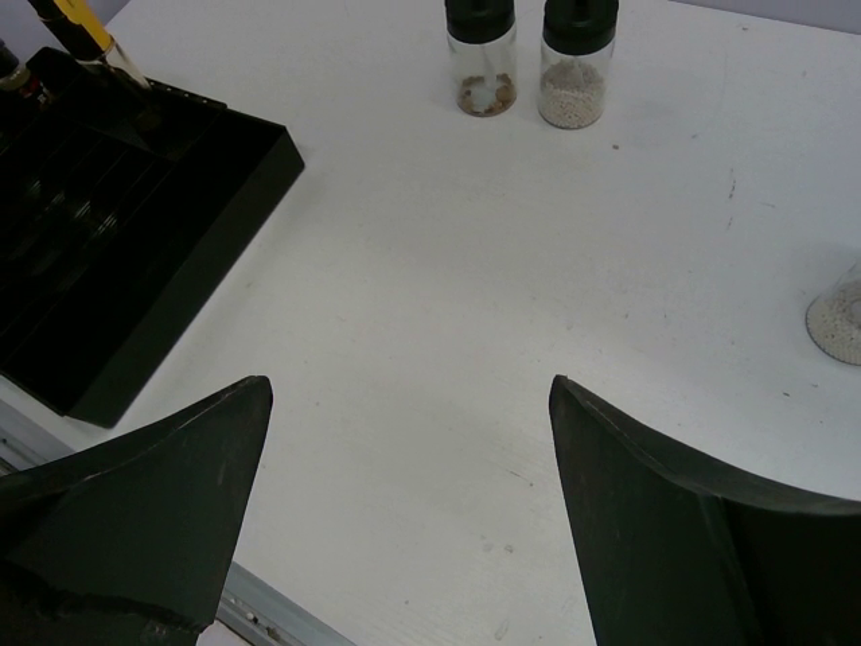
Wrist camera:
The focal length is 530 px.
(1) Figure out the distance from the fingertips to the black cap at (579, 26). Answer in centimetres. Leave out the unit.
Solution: 41.0
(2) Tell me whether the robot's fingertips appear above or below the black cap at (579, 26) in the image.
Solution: below
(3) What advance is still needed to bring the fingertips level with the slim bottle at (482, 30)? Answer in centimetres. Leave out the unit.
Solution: 41.6
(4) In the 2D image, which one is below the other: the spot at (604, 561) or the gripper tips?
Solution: the spot at (604, 561)
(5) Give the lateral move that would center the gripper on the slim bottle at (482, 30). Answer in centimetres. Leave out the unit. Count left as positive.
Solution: -4.9
